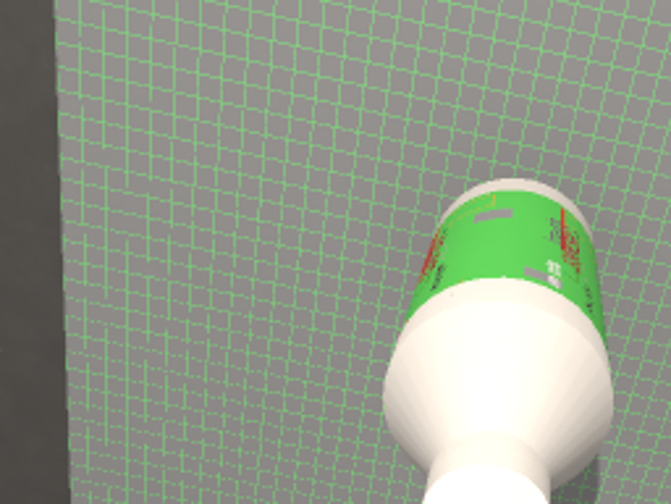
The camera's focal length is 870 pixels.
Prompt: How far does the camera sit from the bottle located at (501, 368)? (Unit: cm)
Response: 21.3 centimeters

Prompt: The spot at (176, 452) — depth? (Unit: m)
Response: 0.411 meters

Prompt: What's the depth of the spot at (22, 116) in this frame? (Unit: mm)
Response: 1242 millimeters

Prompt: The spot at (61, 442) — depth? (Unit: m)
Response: 1.433 meters

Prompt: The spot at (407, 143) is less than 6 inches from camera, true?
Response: no

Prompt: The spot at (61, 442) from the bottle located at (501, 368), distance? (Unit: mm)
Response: 1329 millimeters

